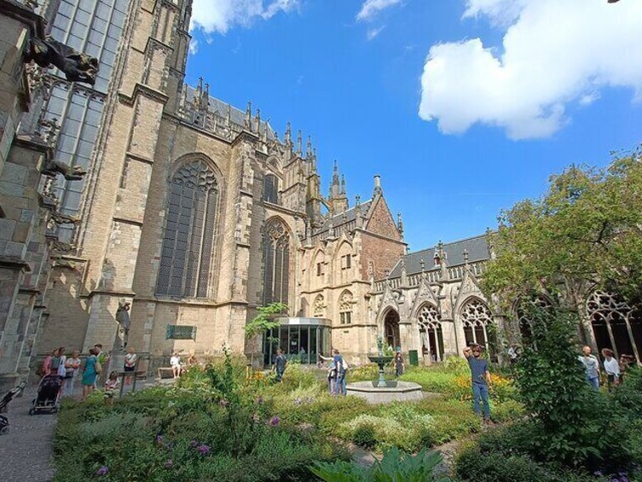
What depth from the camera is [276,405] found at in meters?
9.11

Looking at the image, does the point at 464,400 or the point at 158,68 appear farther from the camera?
the point at 158,68

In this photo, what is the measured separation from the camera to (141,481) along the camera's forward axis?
3.64 m

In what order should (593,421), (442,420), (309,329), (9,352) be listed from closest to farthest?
(593,421)
(442,420)
(9,352)
(309,329)

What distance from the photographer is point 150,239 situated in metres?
19.1

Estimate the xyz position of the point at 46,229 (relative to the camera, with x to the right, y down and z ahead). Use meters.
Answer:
(-10.72, -0.43, 13.02)

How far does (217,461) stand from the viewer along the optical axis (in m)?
4.77

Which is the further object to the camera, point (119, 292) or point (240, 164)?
point (240, 164)

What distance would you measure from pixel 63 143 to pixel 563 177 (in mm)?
27136

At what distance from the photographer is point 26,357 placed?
13203 millimetres

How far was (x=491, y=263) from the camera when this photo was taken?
1556cm

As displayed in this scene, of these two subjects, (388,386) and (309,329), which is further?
(309,329)

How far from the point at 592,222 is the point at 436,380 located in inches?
340

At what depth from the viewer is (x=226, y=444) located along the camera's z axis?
5481 millimetres

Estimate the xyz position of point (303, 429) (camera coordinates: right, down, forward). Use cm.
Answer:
(-34, 394, 675)

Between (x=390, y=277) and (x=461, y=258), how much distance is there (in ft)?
18.2

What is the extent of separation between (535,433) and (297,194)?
1060 inches

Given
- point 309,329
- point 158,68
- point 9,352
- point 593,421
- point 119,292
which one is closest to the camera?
point 593,421

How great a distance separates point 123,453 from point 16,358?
9131 mm

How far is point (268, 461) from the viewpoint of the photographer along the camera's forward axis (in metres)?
4.10

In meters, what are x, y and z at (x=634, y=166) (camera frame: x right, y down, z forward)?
(12.28, -2.90, 12.13)

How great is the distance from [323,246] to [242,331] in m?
11.1

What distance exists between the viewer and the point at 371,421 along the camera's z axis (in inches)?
285
